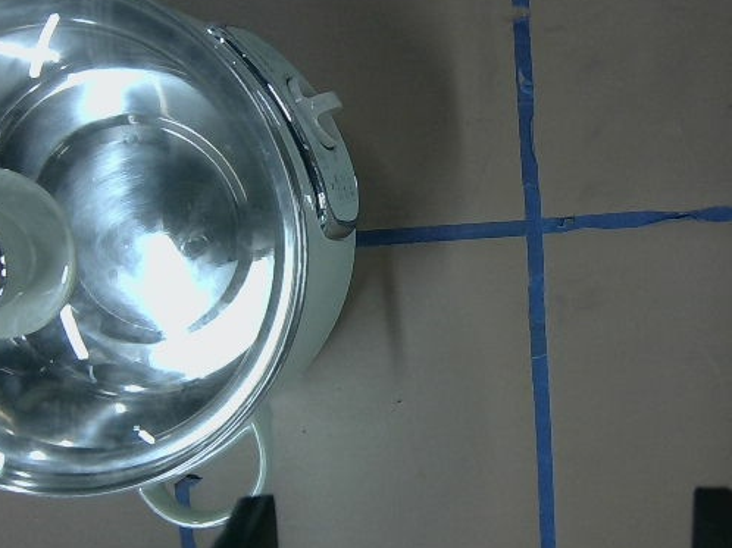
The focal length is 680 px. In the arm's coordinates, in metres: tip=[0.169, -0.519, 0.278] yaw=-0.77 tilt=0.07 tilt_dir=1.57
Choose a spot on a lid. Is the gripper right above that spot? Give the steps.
Lid: pixel (94, 94)
Where the gripper would land: (470, 323)
Error right in the picture ≈ -0.197 m
Error up in the picture ≈ 0.136 m
Picture right, in the arm's axes = (cos(yaw), sin(yaw)) = (cos(-0.77), sin(-0.77)) = (0.718, -0.696)
Picture up, in the arm's axes = (-sin(yaw), cos(yaw)) = (0.696, 0.718)
Move = error right * picture right + error up * picture up = -0.197 * (0.718, -0.696) + 0.136 * (0.696, 0.718) = (-0.047, 0.235) m
New position = tip + move = (0.169, -0.519) + (-0.047, 0.235) = (0.122, -0.284) m
Distance to move = sqrt((-0.047)^2 + 0.235^2) = 0.240 m
Lined up (within 0.02 m)? 0.240 >= 0.02, so no
